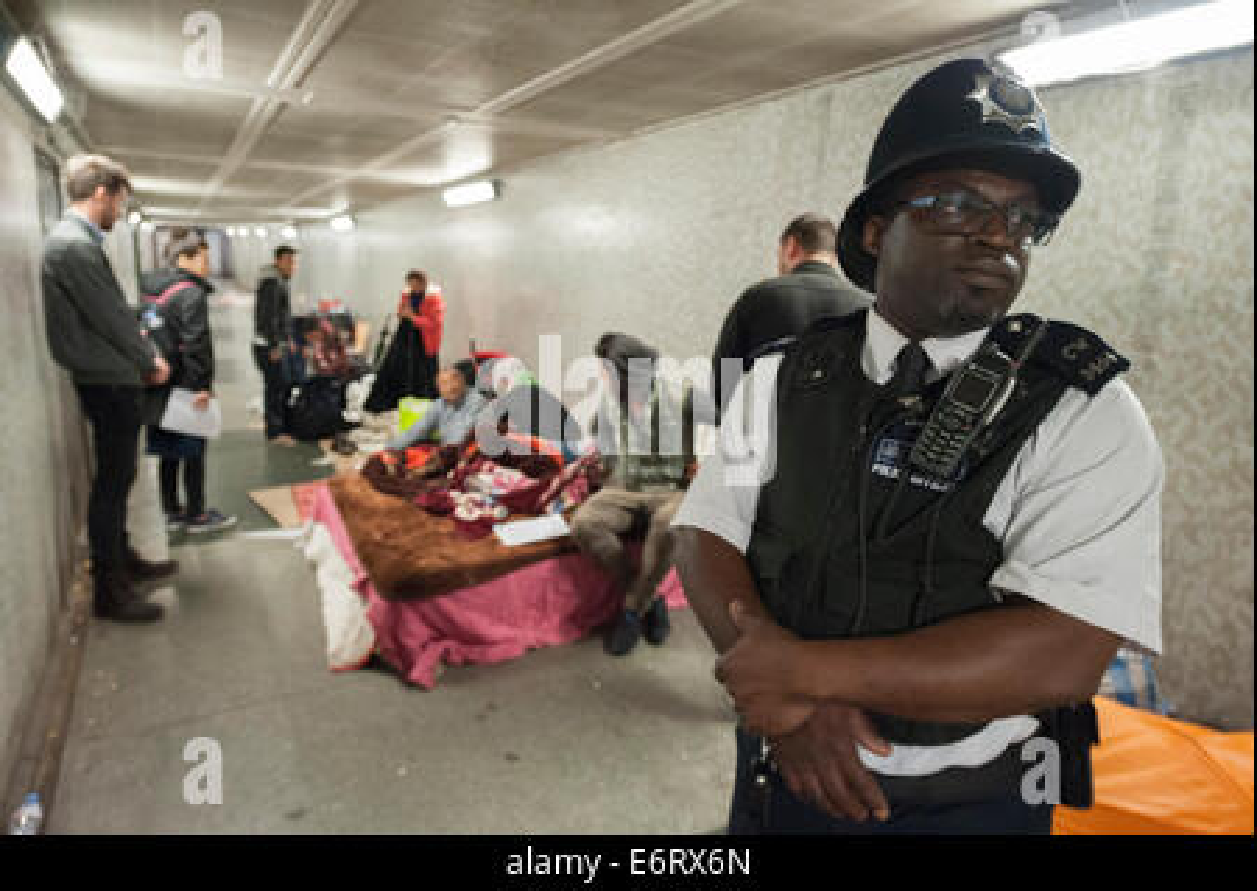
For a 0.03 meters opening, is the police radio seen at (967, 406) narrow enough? no
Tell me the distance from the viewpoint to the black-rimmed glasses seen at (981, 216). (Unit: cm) 73.2 centimeters
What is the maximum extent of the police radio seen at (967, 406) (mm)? 180 millimeters
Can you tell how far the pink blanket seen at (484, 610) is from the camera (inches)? 99.5 inches
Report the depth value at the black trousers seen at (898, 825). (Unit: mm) 881 millimeters
